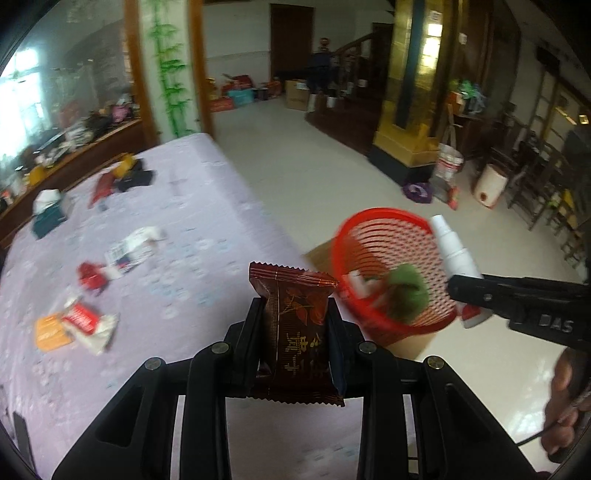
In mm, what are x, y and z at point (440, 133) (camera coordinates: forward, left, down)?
(1488, -1262, -965)

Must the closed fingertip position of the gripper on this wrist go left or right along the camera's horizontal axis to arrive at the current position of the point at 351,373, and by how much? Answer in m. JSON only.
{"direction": "right", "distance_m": 0.020}

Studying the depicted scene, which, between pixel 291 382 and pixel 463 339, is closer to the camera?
pixel 291 382

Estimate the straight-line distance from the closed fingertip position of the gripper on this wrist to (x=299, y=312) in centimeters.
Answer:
3.4

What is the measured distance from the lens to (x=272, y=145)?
2.201 metres

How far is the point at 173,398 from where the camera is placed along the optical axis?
0.059 metres

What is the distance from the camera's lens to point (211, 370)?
6.3 cm

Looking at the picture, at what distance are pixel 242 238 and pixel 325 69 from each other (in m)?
2.742

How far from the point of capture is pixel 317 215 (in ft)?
4.900

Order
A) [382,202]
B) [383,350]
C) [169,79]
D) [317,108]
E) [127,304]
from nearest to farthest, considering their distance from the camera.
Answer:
[383,350]
[127,304]
[169,79]
[382,202]
[317,108]

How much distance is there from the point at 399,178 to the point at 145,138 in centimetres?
183.3

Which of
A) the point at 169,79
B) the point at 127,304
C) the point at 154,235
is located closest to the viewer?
the point at 127,304

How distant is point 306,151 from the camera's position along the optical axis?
6.908 ft

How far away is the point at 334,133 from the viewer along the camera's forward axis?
2351mm

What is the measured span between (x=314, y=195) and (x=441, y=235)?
60.35 inches

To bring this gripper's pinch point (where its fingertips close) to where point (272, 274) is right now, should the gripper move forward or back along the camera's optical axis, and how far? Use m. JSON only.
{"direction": "back", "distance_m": 0.019}

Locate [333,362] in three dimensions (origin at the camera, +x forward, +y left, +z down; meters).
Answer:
(0.081, -0.016, 0.046)

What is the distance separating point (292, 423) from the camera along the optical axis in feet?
0.555

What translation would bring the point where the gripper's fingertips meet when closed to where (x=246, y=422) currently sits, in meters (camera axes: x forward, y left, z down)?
(0.039, 0.047, 0.140)

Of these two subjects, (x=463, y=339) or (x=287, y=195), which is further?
(x=287, y=195)

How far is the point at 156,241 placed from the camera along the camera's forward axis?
32.9cm

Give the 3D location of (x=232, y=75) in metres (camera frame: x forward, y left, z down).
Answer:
(3.191, 1.126, -3.106)

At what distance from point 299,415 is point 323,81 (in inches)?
120.29

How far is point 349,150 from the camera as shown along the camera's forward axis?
2159 millimetres

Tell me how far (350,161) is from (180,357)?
2.113 metres

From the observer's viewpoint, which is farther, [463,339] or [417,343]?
[463,339]

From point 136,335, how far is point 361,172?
1.976m
